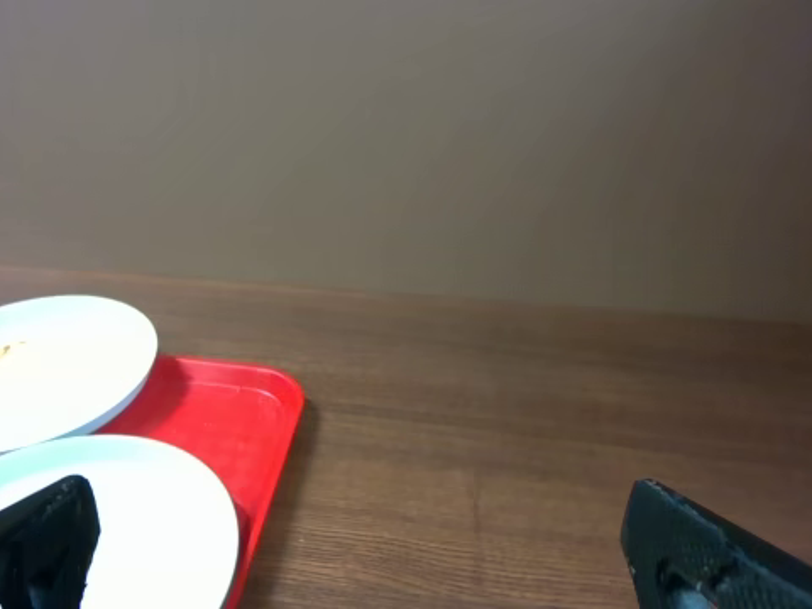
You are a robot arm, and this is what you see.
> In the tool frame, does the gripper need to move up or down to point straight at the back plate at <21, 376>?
down
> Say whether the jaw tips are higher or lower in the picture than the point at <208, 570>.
higher
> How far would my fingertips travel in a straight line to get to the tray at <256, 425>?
around 12.3 inches
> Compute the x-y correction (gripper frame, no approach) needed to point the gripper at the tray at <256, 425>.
3.0 inches to the left / 6.8 inches down
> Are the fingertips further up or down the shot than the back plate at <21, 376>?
down
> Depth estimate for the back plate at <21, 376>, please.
around 16.5 inches
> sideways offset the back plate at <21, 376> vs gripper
10.3 inches to the left
